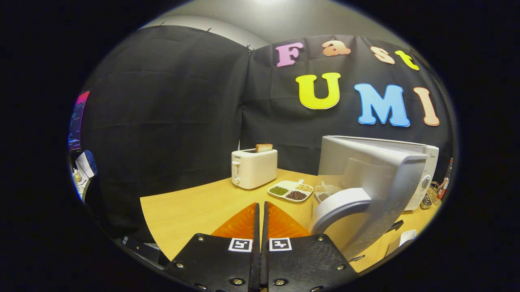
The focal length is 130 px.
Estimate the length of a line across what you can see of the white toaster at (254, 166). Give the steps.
Real span ≈ 21.1 cm
Opposite edges: (231, 167), (277, 166)
Span in pixels = sqrt((277 - 231)^2 + (167 - 166)^2) = 46 px
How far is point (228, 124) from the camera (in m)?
0.962
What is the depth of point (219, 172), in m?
0.939
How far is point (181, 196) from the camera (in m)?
0.440
